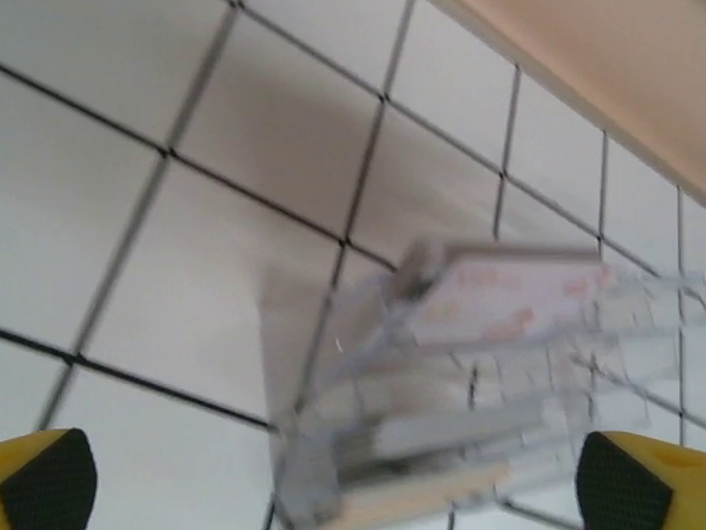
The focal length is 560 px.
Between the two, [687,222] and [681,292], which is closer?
[681,292]

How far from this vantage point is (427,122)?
0.35 metres

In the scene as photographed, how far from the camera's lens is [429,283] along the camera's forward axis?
17.7 centimetres

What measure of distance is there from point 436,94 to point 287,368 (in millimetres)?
205

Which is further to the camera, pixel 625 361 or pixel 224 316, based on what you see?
pixel 625 361

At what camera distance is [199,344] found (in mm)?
239

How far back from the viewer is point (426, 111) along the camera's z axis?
34.9 cm

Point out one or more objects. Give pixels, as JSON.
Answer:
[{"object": "blurred clear plastic box", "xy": [485, 377]}]

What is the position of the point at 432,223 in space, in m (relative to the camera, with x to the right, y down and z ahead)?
(0.046, -0.024, 0.328)

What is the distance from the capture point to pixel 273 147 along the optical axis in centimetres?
28.3

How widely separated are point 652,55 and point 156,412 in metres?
0.43

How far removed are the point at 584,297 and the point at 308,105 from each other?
173 millimetres

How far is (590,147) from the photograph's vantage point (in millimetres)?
437

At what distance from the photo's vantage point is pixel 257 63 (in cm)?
29.0

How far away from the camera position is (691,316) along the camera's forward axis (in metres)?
0.45

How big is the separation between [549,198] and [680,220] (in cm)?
16.6

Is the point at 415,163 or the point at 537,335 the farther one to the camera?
the point at 415,163

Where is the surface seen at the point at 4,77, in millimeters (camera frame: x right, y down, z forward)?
(-145, -78, 221)
